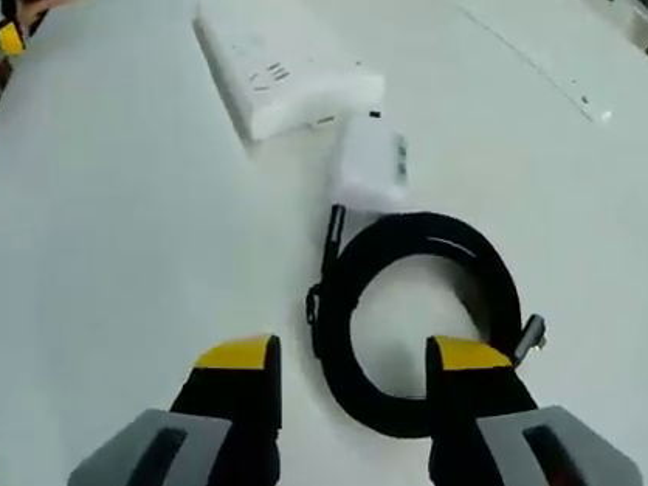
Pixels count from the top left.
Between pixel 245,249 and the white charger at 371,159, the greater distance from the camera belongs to pixel 245,249.
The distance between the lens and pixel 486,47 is 263 mm.
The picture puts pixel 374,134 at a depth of 149 mm.
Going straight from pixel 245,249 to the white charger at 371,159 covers 77 mm.
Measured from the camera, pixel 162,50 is 242 mm away.
